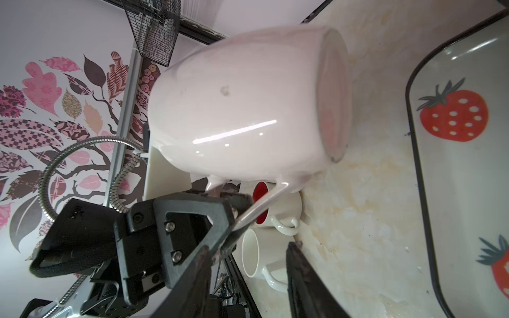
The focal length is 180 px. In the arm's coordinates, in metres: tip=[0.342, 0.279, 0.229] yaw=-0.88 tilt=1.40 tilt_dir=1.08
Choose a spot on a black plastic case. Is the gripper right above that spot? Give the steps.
Black plastic case: pixel (78, 212)
Going straight down, the gripper lands at: (449, 271)
Offset right in the image: about -0.131 m
Offset up in the image: about 0.047 m
Image right, in the arm's axes = (cos(yaw), sin(yaw)) = (cos(-0.88), sin(-0.88)) = (0.637, -0.771)
Image up, in the arm's axes = (-sin(yaw), cos(yaw)) = (0.771, 0.637)
Move = offset right * image right + offset up * image up = -0.131 * (0.637, -0.771) + 0.047 * (0.771, 0.637) = (-0.047, 0.131) m
Target = tip + move = (0.342, 0.279) + (-0.047, 0.131) = (0.295, 0.410) m
Length of the move = sqrt((-0.047)^2 + 0.131^2) = 0.139 m
Lined up (within 0.02 m)? 0.139 >= 0.02, so no
